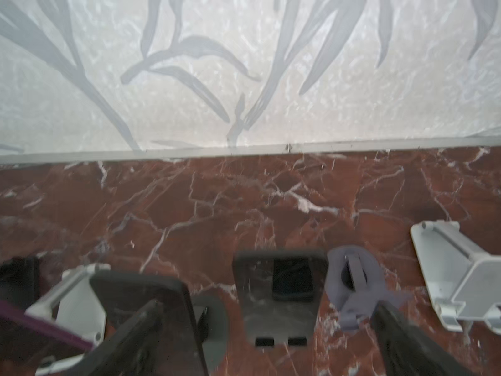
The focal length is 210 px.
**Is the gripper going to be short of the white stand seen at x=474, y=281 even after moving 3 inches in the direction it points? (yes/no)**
yes

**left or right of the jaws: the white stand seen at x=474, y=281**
right

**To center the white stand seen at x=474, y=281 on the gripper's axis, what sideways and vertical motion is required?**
8.7 inches to the right and 3.6 inches down

